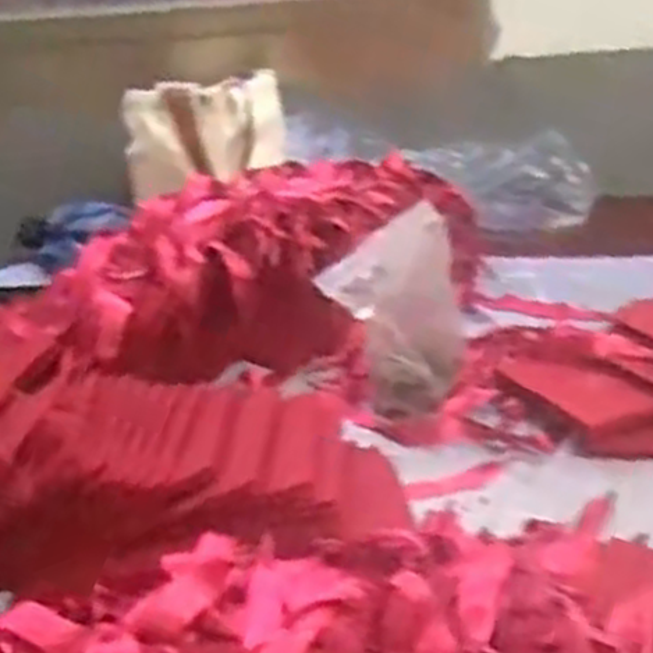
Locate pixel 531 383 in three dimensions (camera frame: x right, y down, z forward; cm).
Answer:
(17.0, 4.7, 89.3)

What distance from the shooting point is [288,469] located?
697mm

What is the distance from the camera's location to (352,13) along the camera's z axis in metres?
1.527

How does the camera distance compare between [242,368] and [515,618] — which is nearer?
[515,618]

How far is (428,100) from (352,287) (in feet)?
2.431

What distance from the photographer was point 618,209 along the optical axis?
4.510 feet

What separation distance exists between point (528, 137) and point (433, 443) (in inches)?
29.22

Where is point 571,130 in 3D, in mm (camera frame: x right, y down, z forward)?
(342, -274, 1499)

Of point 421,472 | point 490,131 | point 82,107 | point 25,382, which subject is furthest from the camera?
point 82,107

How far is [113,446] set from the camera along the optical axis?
71.5 centimetres

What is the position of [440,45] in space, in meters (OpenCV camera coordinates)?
(0.160, -0.394, 1.514)

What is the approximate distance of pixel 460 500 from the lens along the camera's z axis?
0.781 metres

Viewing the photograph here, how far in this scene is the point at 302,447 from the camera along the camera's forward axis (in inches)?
28.81

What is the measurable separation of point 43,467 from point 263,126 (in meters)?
0.694

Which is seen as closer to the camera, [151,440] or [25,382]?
[151,440]

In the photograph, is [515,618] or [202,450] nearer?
[515,618]

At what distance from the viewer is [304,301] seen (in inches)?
39.61

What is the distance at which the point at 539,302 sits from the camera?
1114 millimetres

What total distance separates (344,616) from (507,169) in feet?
3.174

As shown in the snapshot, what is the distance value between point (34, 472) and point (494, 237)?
78.8cm

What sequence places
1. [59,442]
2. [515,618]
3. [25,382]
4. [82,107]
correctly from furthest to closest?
[82,107] → [25,382] → [59,442] → [515,618]

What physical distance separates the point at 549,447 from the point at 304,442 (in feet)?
0.710

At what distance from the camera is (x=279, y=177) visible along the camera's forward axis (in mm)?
1100
